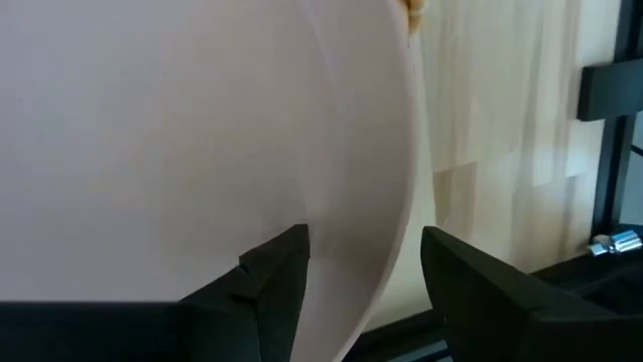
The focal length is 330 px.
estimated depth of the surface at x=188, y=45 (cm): 10.5
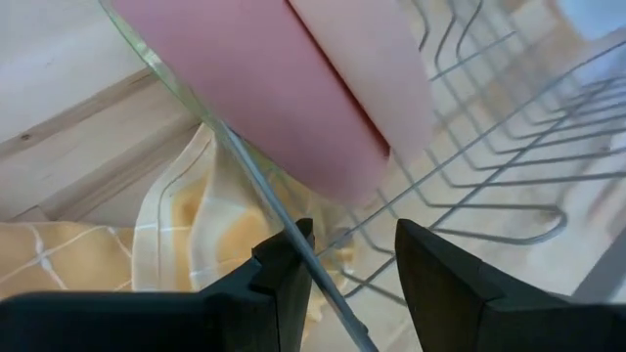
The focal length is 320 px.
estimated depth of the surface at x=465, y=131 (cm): 28.2
